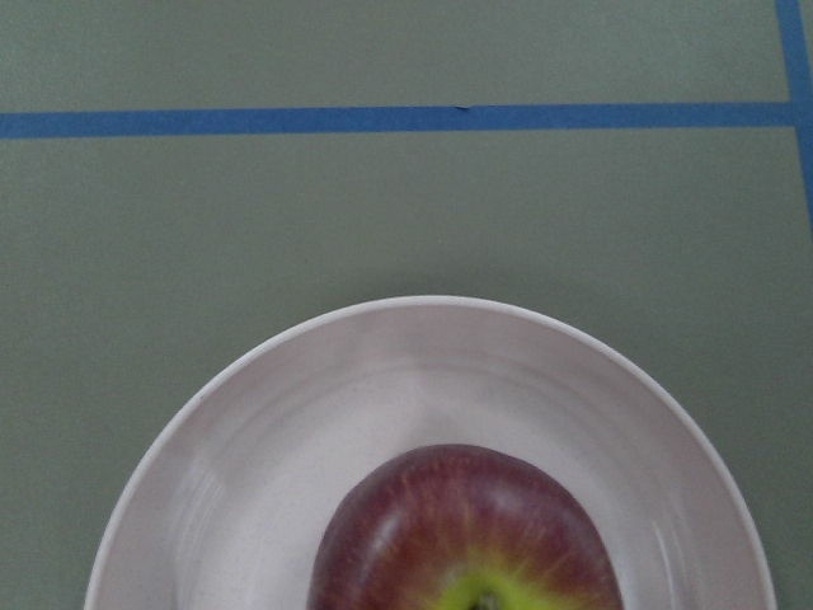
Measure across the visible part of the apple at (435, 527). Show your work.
Real span: about 6.6 cm
Edges: (328, 527), (593, 527)
Apparent span = 593 - 328 = 265 px
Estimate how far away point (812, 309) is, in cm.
21.4
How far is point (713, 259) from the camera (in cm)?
21.6
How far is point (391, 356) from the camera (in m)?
0.193
